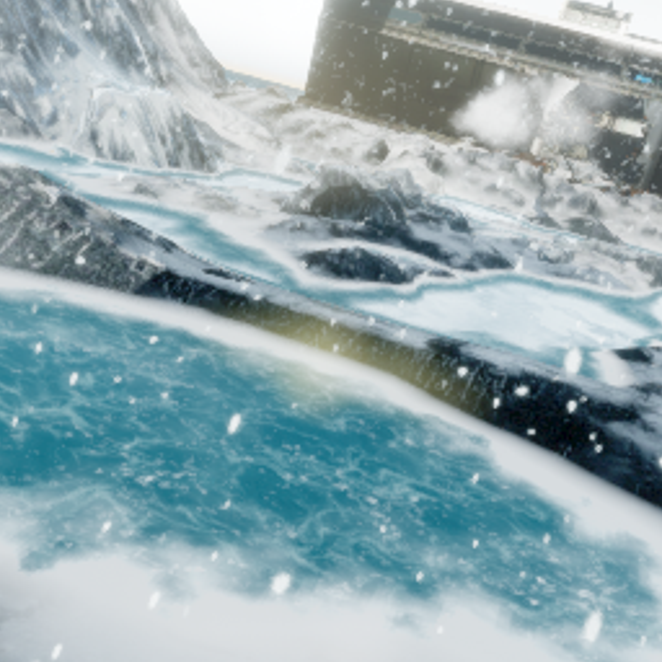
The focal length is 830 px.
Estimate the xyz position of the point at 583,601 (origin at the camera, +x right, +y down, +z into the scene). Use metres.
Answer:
(2.07, 2.22, 6.48)

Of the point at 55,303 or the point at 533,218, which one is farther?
the point at 533,218

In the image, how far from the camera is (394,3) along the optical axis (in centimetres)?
3364

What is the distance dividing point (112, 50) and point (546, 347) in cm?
1529

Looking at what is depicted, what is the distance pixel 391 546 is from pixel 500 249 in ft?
43.5

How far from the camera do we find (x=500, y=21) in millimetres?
32964

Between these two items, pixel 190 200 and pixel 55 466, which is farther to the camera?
pixel 190 200

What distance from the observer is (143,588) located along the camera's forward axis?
531cm

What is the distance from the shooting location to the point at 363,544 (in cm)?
664

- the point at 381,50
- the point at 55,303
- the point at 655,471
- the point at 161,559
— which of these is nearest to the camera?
the point at 161,559

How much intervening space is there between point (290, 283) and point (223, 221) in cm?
308

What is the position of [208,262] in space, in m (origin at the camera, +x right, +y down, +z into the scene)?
(-1.81, -0.91, 12.63)

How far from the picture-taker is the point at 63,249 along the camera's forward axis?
10860mm

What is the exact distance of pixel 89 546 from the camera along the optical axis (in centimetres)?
570

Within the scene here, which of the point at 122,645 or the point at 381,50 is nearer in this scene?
the point at 122,645

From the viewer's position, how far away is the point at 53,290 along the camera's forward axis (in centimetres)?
1020

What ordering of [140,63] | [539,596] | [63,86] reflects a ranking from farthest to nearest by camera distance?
[140,63] → [63,86] → [539,596]

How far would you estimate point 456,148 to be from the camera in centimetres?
3057

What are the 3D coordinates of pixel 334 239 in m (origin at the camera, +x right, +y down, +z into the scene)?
(0.07, -1.60, 16.26)

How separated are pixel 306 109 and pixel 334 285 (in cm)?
1699

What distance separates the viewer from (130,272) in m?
10.8

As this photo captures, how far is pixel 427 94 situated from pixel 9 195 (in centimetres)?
2281

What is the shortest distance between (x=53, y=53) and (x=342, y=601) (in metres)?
19.0
